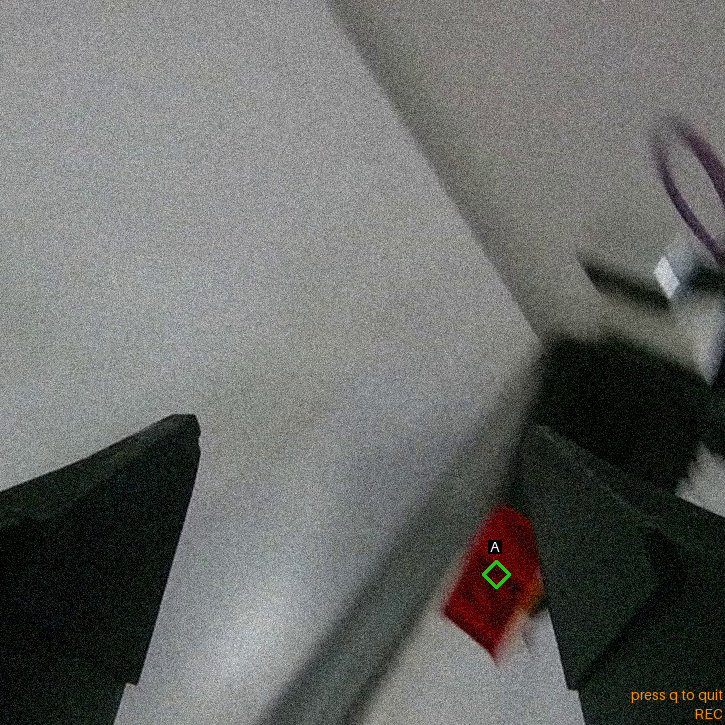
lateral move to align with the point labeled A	6 centimeters to the right
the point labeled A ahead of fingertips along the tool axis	2 centimeters
